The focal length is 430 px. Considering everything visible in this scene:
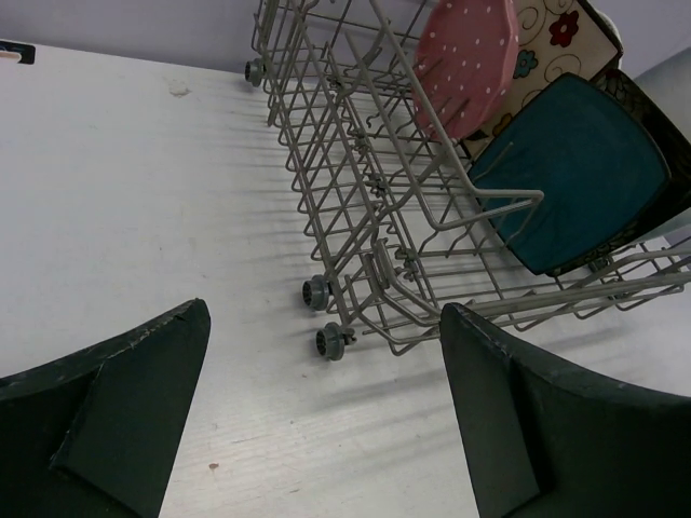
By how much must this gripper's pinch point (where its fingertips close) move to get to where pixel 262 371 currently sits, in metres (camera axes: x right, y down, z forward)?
(-0.061, 0.081, 0.230)

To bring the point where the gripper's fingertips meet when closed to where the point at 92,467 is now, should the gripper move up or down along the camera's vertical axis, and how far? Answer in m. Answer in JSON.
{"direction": "down", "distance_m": 0.023}

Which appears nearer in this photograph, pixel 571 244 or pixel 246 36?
pixel 571 244

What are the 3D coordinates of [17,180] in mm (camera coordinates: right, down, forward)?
(-299, -77, 392)

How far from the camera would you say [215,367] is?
36.7 centimetres

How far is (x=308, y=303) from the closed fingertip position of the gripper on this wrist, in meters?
0.27

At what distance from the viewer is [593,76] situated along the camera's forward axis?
0.46 metres

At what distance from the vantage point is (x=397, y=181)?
0.58m

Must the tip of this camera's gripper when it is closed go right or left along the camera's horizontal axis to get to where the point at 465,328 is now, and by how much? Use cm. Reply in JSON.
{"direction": "right", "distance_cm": 4.1}

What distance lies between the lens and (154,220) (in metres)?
0.42

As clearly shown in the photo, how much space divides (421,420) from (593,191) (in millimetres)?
303

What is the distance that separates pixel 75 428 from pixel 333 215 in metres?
0.43

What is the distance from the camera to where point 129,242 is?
0.40 meters

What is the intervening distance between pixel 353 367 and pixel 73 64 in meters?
0.47

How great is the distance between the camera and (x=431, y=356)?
45.4 cm

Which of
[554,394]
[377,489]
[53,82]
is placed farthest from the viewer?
[53,82]

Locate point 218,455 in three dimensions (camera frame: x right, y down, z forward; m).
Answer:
(-0.093, 0.152, 0.331)

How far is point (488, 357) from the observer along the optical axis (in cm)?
10.0

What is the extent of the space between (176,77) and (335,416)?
18.01 inches

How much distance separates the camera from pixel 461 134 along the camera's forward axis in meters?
0.53

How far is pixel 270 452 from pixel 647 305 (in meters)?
0.62

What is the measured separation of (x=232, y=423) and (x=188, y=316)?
0.25 metres

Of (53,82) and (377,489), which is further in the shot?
(53,82)

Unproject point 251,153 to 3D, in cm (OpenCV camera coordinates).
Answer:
(-10.5, -13.3, 51.6)

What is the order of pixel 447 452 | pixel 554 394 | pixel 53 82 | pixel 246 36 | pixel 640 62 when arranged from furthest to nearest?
pixel 640 62, pixel 246 36, pixel 53 82, pixel 447 452, pixel 554 394

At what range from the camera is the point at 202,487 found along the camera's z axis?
316 millimetres
